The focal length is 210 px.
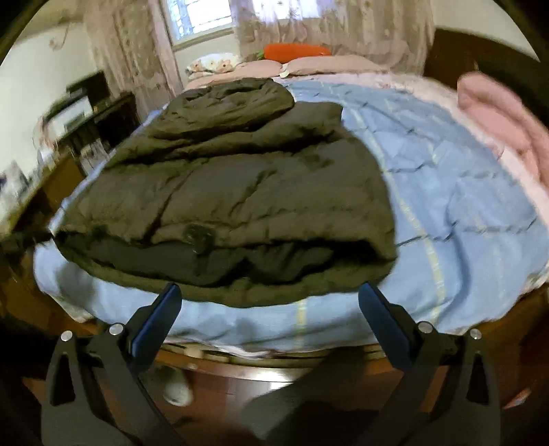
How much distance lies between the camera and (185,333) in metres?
0.191

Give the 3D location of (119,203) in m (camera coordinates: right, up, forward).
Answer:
(-0.248, 0.033, 0.277)

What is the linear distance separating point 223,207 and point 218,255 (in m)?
0.053

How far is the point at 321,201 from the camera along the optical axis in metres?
0.180

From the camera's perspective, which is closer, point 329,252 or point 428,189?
point 329,252

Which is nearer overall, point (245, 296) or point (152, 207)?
point (245, 296)

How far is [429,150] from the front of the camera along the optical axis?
1.120ft

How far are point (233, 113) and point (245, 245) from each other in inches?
10.24

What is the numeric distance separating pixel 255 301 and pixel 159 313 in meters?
0.119

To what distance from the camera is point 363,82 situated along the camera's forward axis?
2.605ft

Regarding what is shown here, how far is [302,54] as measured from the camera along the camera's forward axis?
44.36 inches

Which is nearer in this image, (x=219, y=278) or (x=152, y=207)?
(x=219, y=278)

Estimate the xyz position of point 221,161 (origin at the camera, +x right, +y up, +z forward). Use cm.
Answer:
(-8.0, 9.8, 31.8)

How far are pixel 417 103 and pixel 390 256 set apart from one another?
746 mm

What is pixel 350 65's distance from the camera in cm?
100.3

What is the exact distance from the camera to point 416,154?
0.336m

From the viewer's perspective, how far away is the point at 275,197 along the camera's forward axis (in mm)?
204
